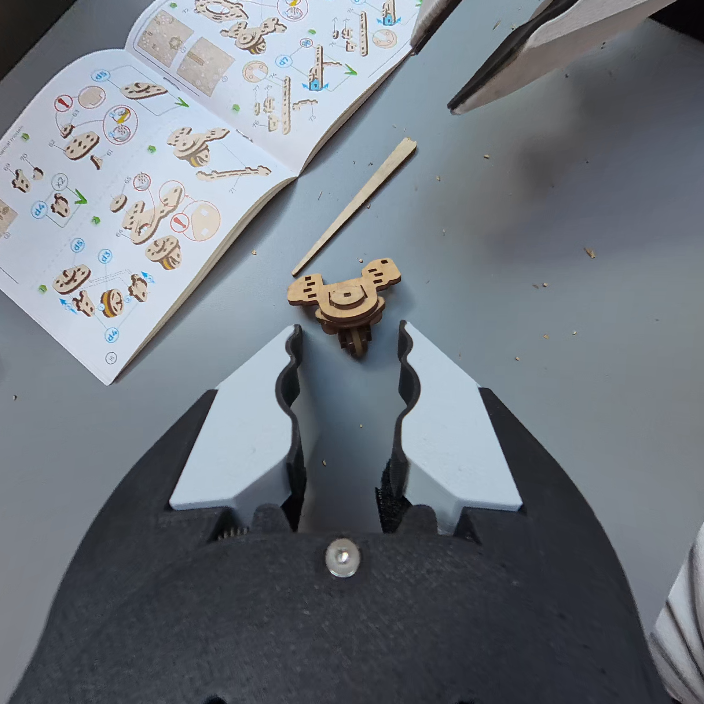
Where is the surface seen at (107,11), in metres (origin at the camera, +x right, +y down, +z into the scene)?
(-0.156, -0.217, 0.188)

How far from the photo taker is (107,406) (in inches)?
5.98

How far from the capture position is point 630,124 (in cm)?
17.2

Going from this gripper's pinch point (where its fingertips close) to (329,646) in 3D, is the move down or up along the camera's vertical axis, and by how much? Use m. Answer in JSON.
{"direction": "down", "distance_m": 0.055}

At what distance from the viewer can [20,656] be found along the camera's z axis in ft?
0.44

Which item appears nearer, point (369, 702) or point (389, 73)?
point (369, 702)

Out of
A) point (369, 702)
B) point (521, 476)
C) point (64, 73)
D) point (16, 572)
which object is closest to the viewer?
point (369, 702)

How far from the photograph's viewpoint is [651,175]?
16.7cm

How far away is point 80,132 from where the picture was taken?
16.3 centimetres

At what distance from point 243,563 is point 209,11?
0.934ft

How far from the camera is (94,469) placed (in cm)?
14.7

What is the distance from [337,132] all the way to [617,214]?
6.48 inches

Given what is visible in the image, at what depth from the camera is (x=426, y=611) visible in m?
0.04

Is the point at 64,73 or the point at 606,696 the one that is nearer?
the point at 606,696

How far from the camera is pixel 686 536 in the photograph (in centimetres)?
13.9

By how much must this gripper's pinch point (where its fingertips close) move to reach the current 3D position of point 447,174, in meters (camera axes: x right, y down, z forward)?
(0.055, -0.087, 0.016)

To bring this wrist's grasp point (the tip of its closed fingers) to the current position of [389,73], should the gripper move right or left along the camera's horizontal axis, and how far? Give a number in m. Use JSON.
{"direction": "right", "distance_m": 0.024}

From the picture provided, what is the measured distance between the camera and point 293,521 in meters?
0.14

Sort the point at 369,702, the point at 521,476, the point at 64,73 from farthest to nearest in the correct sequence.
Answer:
1. the point at 64,73
2. the point at 521,476
3. the point at 369,702

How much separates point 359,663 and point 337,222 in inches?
6.58

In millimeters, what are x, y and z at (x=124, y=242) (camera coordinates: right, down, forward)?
(-121, -58, 158)

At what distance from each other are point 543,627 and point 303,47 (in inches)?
10.48

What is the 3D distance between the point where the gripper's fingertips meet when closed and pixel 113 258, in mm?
131

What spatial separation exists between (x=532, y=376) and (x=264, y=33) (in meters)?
0.25

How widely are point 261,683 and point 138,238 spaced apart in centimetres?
18.8

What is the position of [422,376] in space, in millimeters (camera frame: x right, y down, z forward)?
(23, 8, 97)
